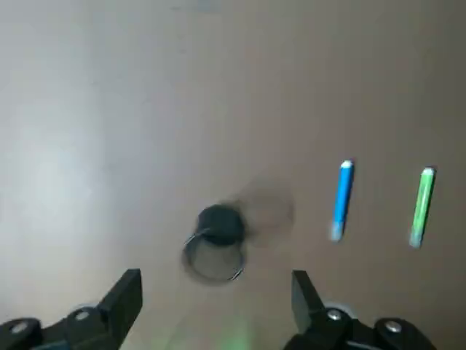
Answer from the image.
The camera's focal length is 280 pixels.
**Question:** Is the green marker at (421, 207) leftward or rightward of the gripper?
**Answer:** right

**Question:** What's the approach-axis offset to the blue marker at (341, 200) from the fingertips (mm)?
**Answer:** roughly 281 mm

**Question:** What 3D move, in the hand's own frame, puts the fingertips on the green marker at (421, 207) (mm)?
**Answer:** right: 297 mm, down: 26 mm, forward: 277 mm

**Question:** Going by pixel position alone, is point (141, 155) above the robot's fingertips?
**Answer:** yes

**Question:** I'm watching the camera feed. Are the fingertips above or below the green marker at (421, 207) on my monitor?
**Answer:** below

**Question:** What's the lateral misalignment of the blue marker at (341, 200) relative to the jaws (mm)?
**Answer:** right: 173 mm

